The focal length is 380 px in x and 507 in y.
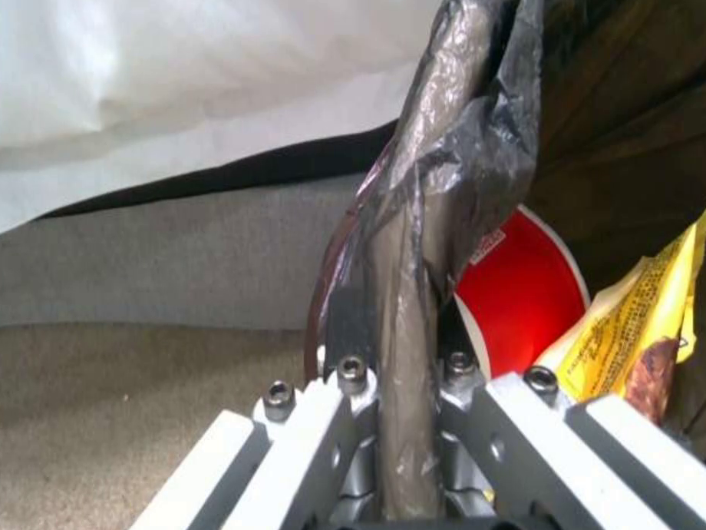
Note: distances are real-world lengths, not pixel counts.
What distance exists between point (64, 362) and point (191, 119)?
33.6cm

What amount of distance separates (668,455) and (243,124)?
26.0cm

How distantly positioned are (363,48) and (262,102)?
0.074m

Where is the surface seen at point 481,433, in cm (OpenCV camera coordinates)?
(3.2, 3.1, 9.1)

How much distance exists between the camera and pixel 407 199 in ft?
0.338

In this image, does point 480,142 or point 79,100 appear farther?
point 79,100

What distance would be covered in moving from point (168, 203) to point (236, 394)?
0.179 meters

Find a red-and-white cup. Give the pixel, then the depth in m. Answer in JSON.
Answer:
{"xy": [521, 299], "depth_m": 0.232}

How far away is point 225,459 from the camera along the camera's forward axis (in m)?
0.079

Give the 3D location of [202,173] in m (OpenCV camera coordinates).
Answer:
(-0.134, -0.061, 0.332)

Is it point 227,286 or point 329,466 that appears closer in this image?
point 329,466

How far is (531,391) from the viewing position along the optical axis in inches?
3.38

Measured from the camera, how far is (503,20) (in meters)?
0.122

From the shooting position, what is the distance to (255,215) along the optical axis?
0.371m

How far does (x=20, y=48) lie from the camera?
7.30 inches

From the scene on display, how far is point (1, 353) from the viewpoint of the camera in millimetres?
432

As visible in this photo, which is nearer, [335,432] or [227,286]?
[335,432]

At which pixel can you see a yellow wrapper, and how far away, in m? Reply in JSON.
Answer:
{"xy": [637, 331], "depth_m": 0.184}

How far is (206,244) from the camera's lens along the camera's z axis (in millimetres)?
391
